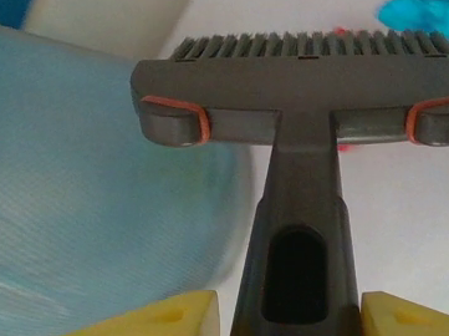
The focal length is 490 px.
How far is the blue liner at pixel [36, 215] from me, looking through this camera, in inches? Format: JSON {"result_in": 10.9}
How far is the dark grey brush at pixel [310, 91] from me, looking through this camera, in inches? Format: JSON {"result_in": 6.8}
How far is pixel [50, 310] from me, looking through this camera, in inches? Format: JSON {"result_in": 12.0}
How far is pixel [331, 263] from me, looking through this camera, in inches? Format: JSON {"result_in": 3.8}
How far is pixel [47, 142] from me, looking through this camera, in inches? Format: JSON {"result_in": 11.2}
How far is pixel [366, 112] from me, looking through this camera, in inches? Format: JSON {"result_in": 6.4}
